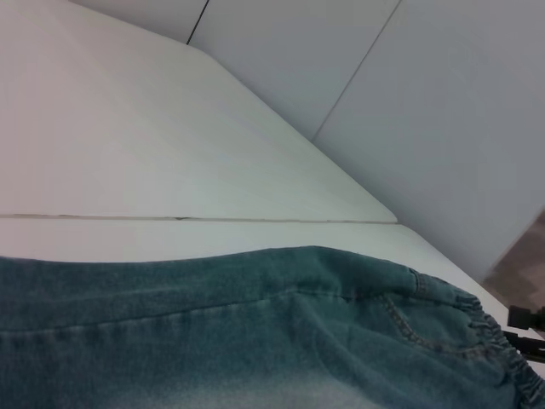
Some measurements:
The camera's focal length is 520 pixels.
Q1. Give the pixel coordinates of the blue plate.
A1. There isn't a blue plate in this view.

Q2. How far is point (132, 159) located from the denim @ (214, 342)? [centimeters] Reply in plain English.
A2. Around 24cm.

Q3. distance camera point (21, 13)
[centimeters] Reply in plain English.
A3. That's 71cm.

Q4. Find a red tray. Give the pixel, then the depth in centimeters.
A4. I'd need a view that shows the red tray, and this one doesn't.

